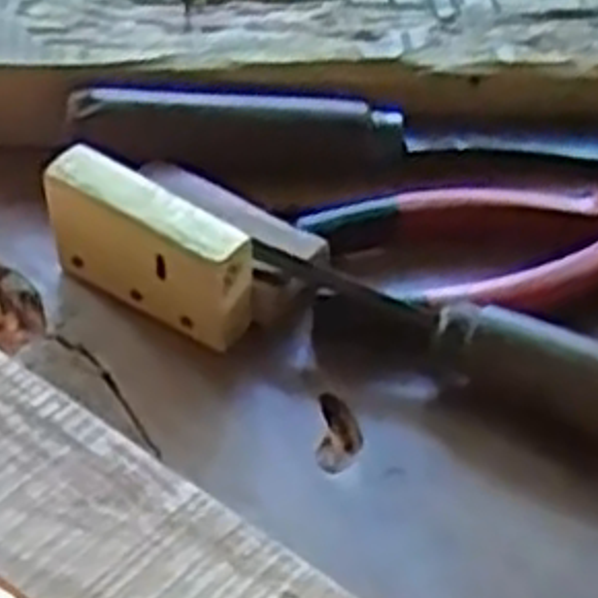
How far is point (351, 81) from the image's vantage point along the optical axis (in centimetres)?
52.5

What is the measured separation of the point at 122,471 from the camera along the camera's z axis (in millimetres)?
408

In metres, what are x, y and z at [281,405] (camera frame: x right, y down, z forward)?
(-0.006, 0.037, 0.440)

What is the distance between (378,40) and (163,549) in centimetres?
25.1

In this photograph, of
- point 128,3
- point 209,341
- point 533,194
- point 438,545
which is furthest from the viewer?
point 128,3

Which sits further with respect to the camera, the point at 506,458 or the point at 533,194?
the point at 533,194

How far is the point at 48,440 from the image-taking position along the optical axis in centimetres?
41.6

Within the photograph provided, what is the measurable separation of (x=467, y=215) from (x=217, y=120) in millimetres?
105

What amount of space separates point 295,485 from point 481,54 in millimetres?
217

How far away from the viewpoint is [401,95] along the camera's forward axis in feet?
1.73

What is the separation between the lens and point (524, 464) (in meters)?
0.43

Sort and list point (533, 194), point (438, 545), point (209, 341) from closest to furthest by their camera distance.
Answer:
point (438, 545) → point (209, 341) → point (533, 194)

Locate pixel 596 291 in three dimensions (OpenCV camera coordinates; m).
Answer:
(0.112, -0.003, 0.478)

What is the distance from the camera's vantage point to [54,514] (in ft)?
1.29

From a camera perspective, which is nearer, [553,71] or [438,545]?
[438,545]

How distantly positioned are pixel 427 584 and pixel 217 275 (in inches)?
4.93

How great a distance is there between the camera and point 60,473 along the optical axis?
1.336 ft

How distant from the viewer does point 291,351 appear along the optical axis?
46.2cm

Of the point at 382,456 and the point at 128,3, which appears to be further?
the point at 128,3

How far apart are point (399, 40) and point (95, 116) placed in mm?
130

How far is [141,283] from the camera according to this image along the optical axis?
46.2 cm

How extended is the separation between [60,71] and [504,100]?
0.18 m

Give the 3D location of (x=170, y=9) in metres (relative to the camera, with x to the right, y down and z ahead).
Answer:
(-0.054, -0.122, 0.556)
